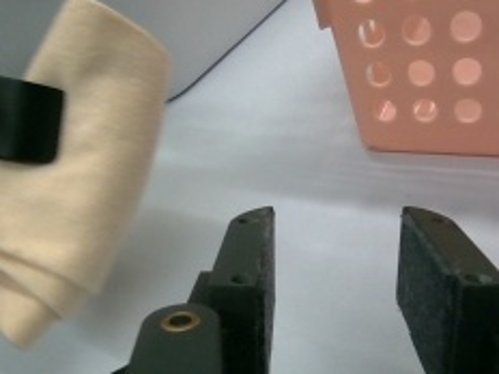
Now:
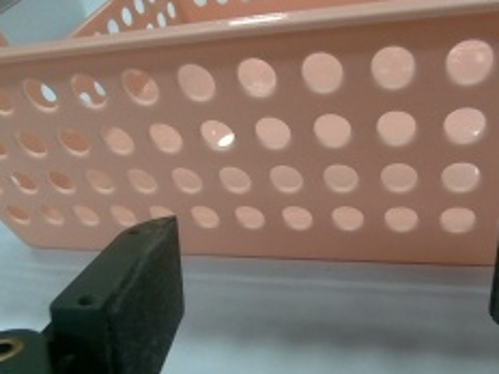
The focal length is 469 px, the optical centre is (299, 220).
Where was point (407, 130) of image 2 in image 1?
out of view
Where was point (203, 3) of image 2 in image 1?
out of view
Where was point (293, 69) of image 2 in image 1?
out of view
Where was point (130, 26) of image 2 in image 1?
out of view
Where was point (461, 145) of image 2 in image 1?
out of view
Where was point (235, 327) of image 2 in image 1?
out of view
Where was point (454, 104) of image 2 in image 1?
out of view
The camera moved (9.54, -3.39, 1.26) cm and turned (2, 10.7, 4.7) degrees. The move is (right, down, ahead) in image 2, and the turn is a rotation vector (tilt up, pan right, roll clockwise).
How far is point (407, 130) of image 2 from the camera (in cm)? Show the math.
Same point in image 1: out of view, so can't triangulate
Depth by eye ≈ 10.6 cm
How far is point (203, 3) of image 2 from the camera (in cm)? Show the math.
Same point in image 1: out of view, so can't triangulate
Depth by eye ≈ 29.5 cm
